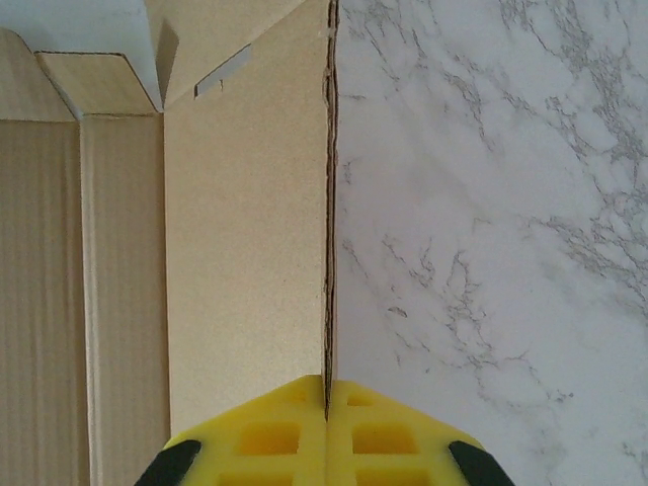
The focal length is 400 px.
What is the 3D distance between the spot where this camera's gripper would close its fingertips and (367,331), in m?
0.184

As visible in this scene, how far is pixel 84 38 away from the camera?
238 mm

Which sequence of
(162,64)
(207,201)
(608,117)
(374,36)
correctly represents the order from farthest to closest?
1. (608,117)
2. (374,36)
3. (162,64)
4. (207,201)

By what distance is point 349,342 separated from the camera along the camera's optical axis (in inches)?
10.73

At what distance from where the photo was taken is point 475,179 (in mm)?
285

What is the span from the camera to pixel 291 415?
7.2 cm

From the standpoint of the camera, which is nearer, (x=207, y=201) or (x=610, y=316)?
(x=207, y=201)

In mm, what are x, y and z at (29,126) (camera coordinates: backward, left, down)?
(-228, 170, -69)

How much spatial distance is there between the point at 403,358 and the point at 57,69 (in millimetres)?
276

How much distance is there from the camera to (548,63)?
0.293m

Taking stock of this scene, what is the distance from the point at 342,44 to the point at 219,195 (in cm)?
14.9

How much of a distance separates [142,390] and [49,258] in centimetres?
9.6

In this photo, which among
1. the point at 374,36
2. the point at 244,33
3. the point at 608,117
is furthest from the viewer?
the point at 608,117

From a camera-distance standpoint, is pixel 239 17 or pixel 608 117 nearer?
pixel 239 17

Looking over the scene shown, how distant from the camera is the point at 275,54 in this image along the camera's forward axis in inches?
5.78

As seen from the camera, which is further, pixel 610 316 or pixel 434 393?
pixel 610 316

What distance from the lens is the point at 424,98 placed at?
0.908 feet

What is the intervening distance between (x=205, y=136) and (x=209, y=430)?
162mm

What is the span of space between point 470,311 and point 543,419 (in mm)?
106

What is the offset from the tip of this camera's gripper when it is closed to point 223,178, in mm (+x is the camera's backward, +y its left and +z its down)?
(-93, 47, -68)

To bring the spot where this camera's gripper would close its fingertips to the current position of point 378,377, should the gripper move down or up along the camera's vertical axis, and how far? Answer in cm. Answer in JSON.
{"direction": "down", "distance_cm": 5.5}

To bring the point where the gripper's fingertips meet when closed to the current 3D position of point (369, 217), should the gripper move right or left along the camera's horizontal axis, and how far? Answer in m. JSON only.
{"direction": "right", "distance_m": 0.030}

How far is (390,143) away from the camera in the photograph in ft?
0.897

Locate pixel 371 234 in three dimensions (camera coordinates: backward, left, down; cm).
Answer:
(-27.2, -3.2, -0.8)

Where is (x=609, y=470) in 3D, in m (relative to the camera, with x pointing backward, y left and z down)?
(-0.312, -0.225, 0.177)

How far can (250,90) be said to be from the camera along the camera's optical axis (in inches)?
6.39

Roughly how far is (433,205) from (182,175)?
0.167 metres
